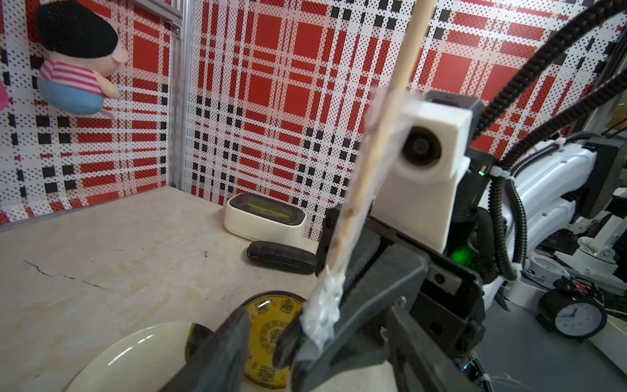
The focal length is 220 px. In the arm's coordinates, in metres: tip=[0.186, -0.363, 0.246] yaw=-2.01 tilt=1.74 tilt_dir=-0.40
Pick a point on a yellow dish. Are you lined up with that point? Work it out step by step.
Yellow dish: at (268, 325)
Where the gripper would land if lowered vertically: below the image
Error right in the image ~ -0.030 m
Error up in the image ~ 0.198 m
Image right, in the arm's axes = (cos(yaw), sin(yaw)) = (cos(-2.01), sin(-2.01)) = (-0.425, -0.905)
Image up, in the arm's axes = (-sin(yaw), cos(yaw)) = (0.905, -0.425)
Move = error right * image right + error up * image up = -0.030 * (-0.425, -0.905) + 0.198 * (0.905, -0.425) = (0.192, -0.057) m
New position = tip + move = (0.186, -0.363) + (0.192, -0.057) = (0.378, -0.420) m
Distance to move = sqrt(0.192**2 + (-0.057)**2) = 0.200 m
Lined up (within 0.02 m)? 0.200 >= 0.02, so no
